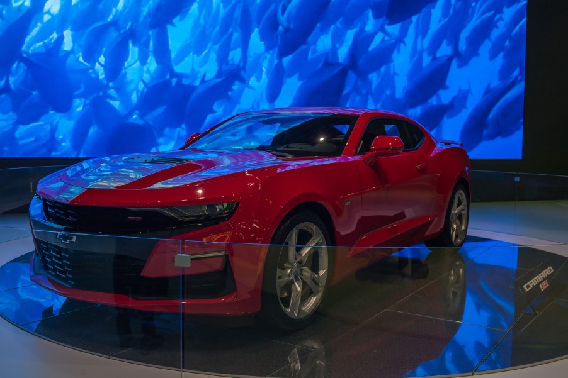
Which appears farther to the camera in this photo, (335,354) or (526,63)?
(526,63)

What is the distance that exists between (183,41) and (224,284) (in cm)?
701

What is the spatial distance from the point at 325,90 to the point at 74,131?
13.8 feet

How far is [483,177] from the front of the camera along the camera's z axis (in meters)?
7.01

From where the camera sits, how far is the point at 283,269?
8.45 ft

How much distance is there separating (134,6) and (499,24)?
6313 millimetres

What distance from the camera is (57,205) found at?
2793 mm

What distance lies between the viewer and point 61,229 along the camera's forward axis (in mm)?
2682

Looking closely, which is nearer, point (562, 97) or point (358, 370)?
point (358, 370)

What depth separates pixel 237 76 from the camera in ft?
29.4

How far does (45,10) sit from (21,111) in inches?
60.9

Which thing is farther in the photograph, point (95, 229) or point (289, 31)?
point (289, 31)

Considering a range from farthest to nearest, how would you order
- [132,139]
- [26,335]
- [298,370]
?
[132,139] → [26,335] → [298,370]

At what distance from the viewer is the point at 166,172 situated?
2.83 metres

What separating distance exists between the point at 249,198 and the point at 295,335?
692 millimetres

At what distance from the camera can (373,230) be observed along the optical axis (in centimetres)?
354

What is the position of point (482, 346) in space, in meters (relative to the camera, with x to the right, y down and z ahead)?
(0.97, 0.77, 2.57)

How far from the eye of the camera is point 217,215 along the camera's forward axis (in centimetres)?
250

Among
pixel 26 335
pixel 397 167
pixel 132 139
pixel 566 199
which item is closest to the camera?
pixel 26 335

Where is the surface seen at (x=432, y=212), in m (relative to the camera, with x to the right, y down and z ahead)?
(1.25, 0.20, 4.43)

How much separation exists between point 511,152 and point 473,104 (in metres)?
1.14

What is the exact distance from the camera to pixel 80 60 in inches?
314

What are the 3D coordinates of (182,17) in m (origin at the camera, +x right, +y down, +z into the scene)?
(-1.67, -2.81, 8.63)
